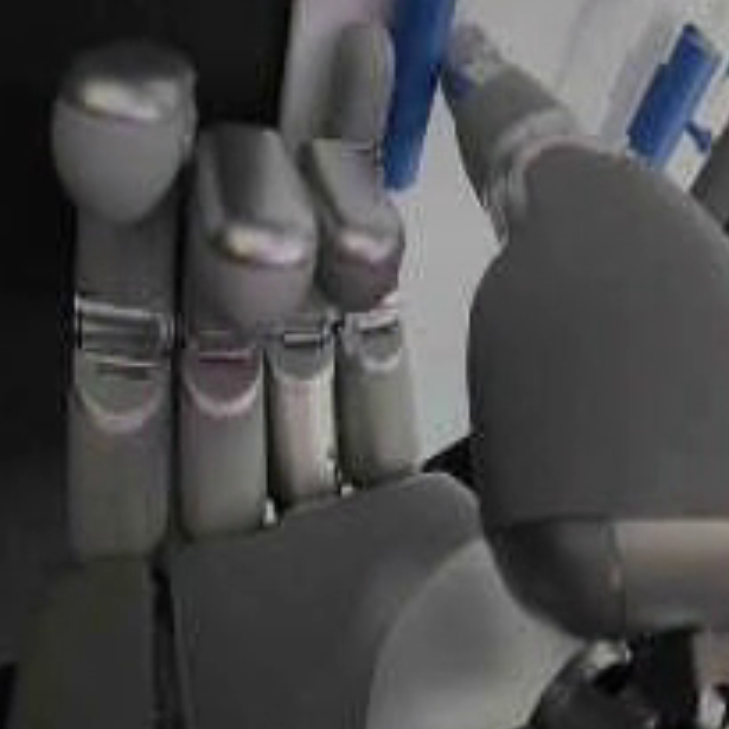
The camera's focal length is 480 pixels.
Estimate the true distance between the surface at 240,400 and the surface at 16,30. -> I get 7.6 cm.
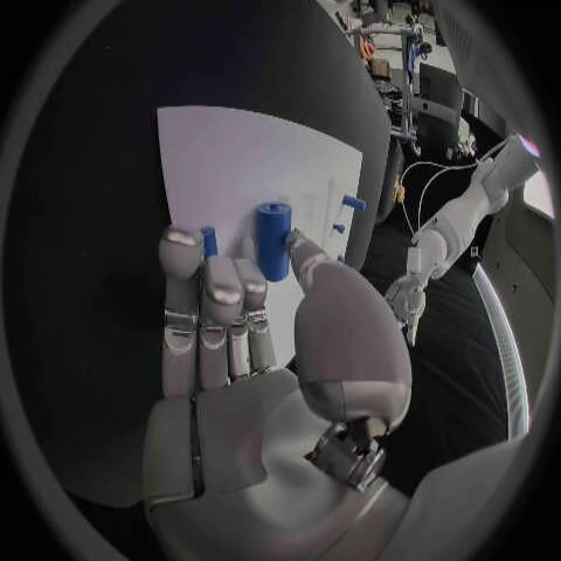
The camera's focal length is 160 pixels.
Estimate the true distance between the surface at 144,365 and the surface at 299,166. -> I get 23.7 cm.
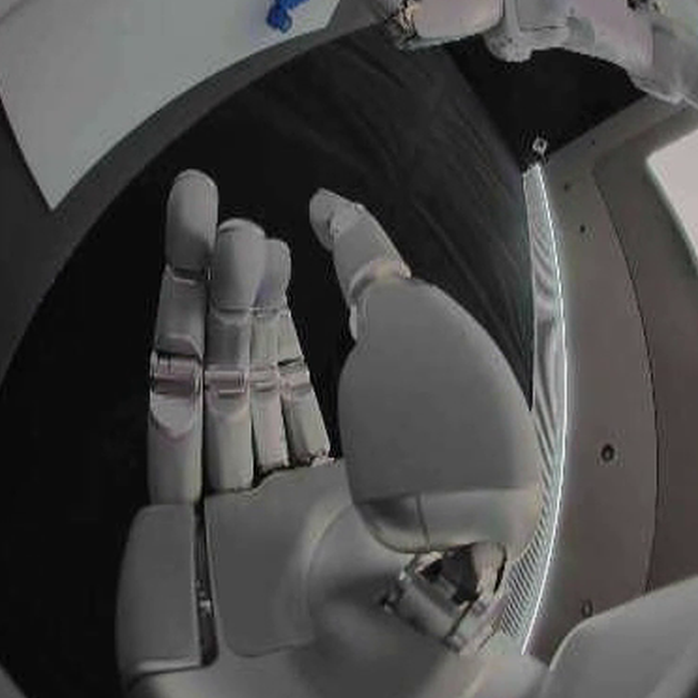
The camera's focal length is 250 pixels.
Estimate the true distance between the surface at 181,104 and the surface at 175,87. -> I get 2.6 cm.
